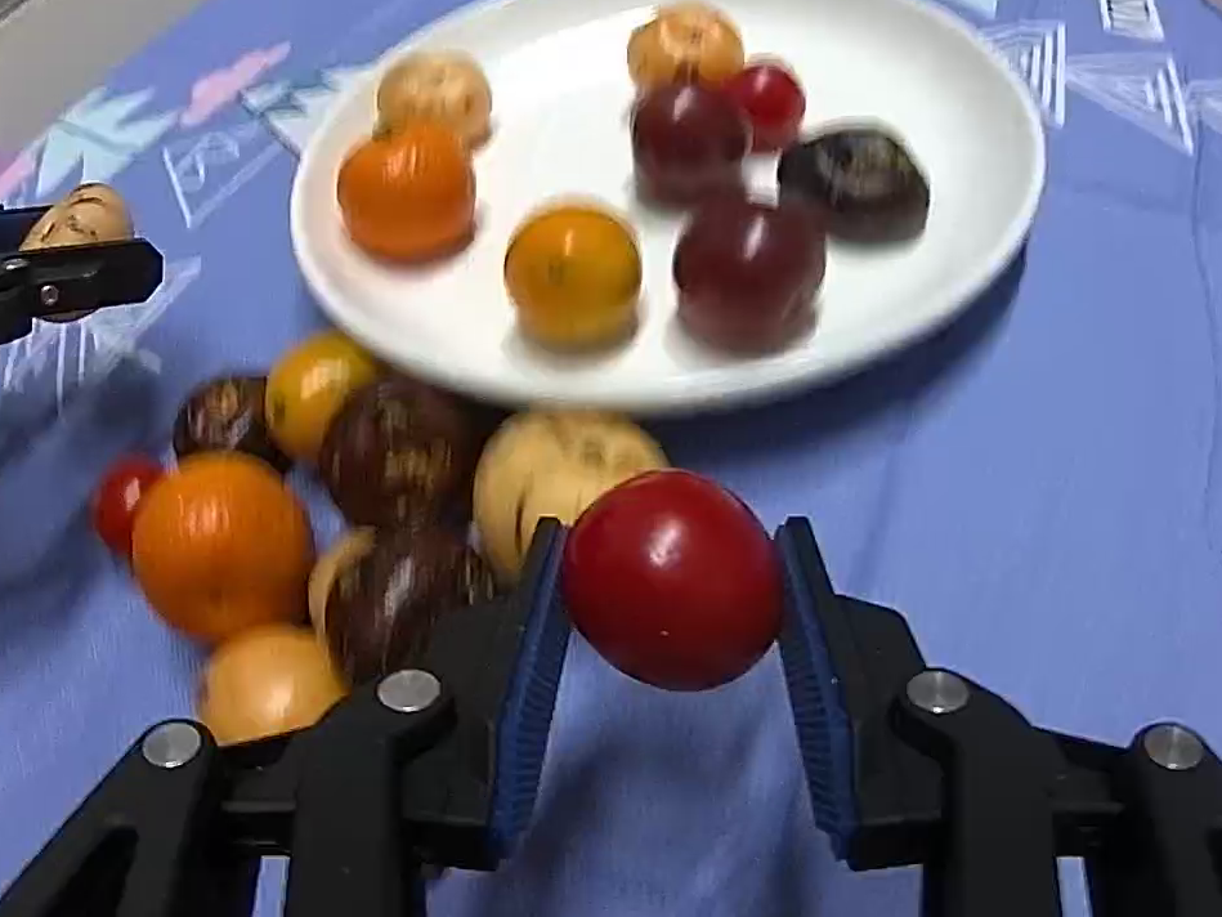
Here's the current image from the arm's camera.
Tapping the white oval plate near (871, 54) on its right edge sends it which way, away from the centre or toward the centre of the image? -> toward the centre
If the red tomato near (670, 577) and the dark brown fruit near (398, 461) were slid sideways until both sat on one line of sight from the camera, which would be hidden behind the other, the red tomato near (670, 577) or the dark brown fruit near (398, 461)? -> the dark brown fruit
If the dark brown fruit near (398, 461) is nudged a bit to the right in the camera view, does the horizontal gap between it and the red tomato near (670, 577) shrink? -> yes
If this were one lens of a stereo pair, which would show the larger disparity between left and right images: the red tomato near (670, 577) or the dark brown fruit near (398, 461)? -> the red tomato
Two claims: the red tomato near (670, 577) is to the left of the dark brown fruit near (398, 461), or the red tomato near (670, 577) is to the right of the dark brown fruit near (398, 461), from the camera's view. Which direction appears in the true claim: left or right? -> right
